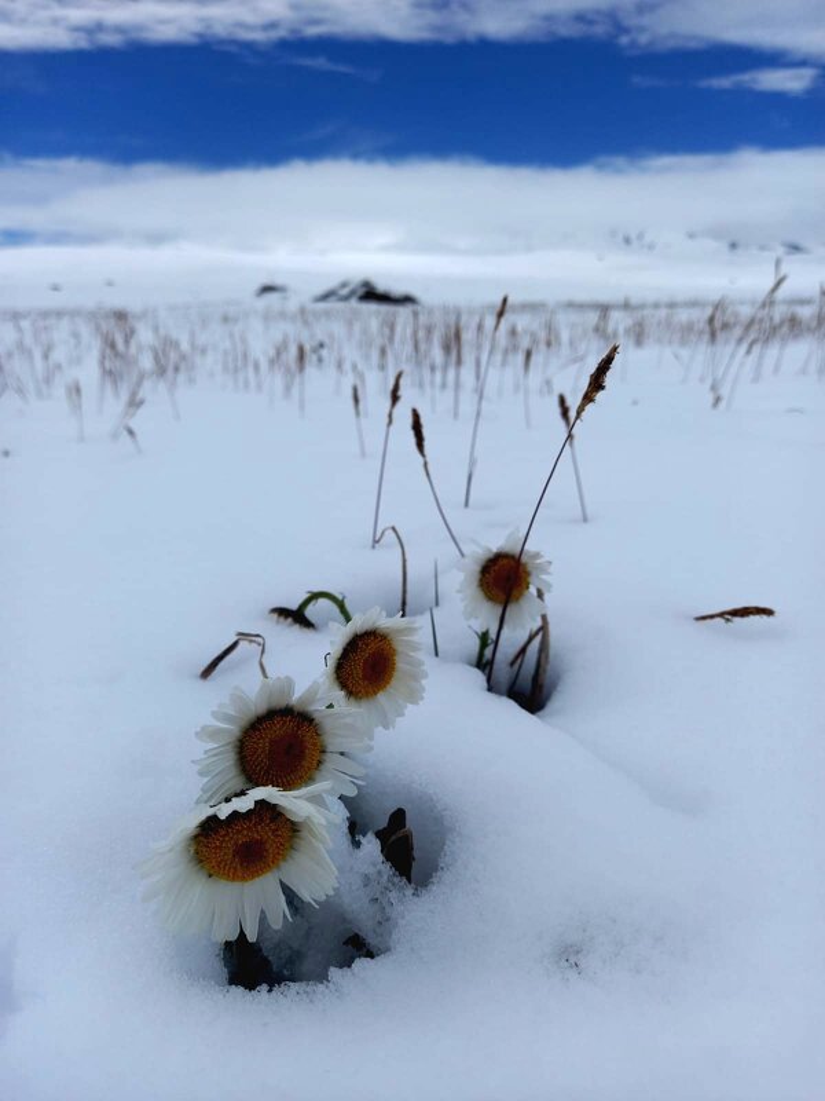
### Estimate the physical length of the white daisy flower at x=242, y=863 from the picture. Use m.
0.049

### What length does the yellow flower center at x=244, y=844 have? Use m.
0.025

